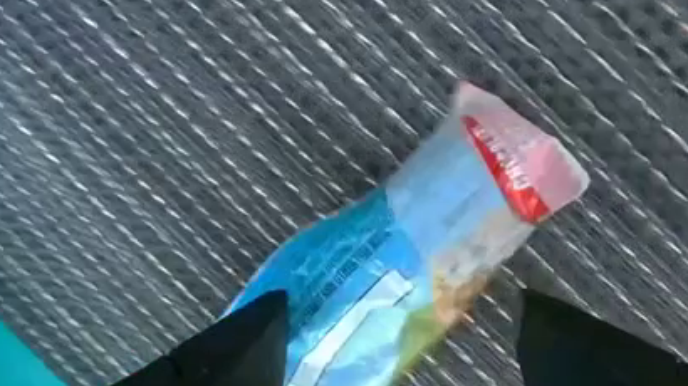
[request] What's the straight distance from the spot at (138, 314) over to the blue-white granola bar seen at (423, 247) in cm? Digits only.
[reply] 9.7
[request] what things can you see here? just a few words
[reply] a wrapped snack, a woven surface, dark gripper tips, a teal edge
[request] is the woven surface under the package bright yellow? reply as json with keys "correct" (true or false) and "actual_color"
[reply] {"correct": false, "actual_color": "dark gray"}
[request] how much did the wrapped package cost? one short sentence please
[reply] i can't tell its price from the photo.
